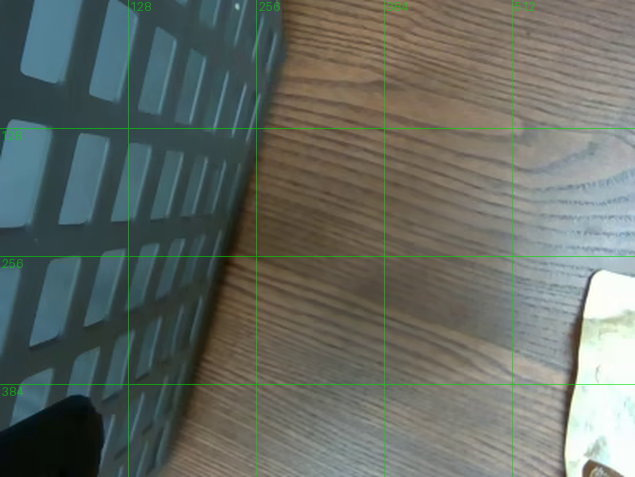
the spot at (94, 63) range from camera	13.3 cm
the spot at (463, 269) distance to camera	27.8 cm
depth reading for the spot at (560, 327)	26.5 cm
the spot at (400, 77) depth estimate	28.3 cm
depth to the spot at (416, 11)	27.9 cm
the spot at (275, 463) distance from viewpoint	31.5 cm
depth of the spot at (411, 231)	28.5 cm
